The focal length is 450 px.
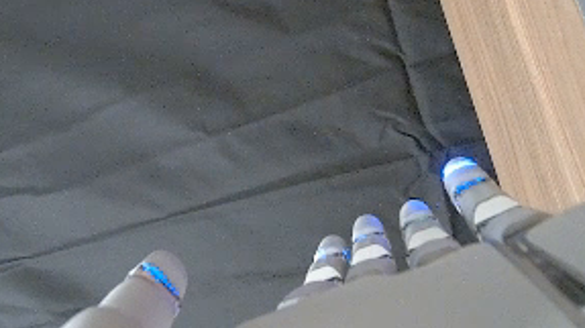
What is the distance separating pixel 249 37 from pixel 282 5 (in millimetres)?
60

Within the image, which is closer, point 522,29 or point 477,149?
point 522,29

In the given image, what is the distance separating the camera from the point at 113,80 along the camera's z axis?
0.665 m

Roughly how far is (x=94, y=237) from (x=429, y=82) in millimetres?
509

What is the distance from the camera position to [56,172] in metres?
0.673

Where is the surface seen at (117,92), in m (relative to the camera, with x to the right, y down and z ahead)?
(-0.264, -0.098, 0.662)

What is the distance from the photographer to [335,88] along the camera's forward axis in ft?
1.972

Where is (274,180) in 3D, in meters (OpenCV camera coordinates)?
(-0.027, 0.020, 0.609)

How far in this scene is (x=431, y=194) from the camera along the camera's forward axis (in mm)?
569

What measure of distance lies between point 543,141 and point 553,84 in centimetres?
5.6

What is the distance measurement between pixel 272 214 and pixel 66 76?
0.381 m

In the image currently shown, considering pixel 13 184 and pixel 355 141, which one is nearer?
pixel 355 141

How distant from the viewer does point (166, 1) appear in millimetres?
657

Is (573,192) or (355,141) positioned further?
(355,141)

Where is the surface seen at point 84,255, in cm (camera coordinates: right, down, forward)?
(-31.1, 12.6, 65.5)

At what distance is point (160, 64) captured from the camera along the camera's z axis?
2.138 feet

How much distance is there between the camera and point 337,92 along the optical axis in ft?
1.969

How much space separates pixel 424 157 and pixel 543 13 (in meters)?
0.266

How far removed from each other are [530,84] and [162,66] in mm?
478

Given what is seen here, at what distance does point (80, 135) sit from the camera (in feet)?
2.197

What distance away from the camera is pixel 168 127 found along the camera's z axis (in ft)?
2.109

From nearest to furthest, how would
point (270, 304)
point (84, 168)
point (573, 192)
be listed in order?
1. point (573, 192)
2. point (270, 304)
3. point (84, 168)

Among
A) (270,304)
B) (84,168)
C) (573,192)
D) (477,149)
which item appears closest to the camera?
(573,192)
